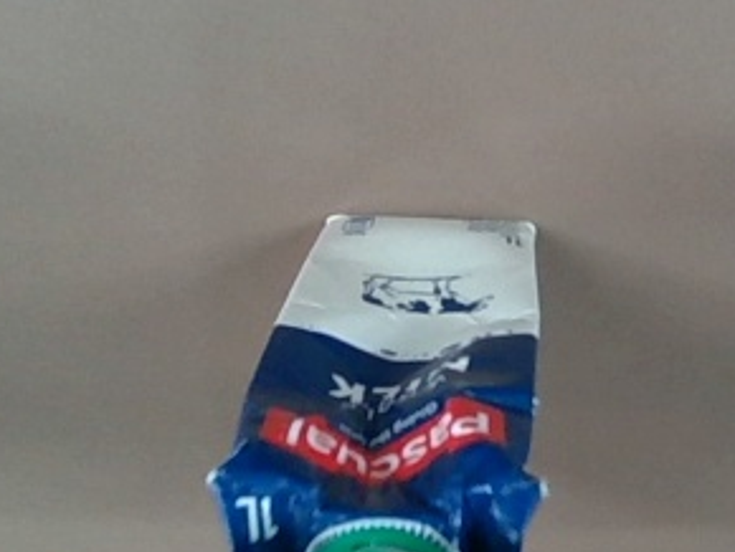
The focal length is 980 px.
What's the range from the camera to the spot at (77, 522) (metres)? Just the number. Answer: 0.405
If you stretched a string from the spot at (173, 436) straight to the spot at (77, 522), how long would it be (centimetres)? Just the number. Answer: 5.8
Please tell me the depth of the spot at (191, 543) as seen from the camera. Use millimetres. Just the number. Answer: 402
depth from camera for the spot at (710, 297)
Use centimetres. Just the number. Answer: 34.4
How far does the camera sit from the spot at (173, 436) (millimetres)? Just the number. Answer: 388
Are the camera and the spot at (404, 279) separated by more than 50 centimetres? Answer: no
